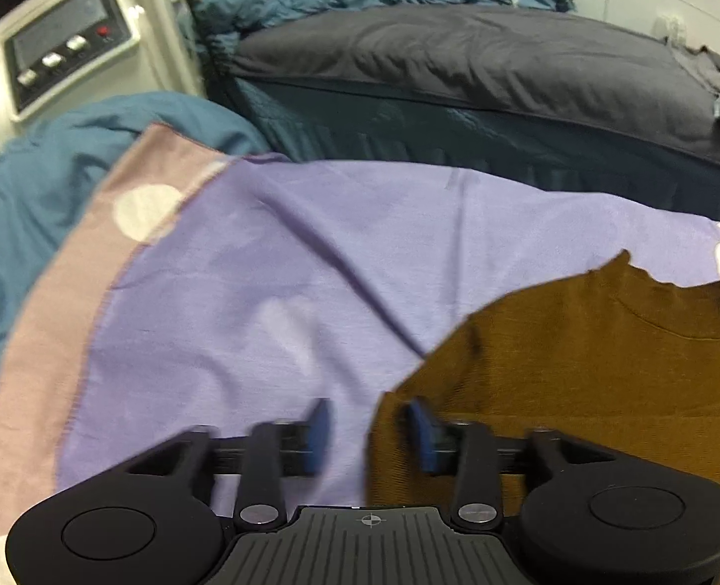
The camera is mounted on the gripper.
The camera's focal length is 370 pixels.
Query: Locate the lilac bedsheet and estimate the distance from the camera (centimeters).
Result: (x=303, y=257), 22.8 cm
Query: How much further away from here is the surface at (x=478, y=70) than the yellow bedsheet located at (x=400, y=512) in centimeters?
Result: not in the image
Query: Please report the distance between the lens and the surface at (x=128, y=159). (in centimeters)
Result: roughly 27.6 cm
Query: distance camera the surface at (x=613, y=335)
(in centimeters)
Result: roughly 17.3 cm
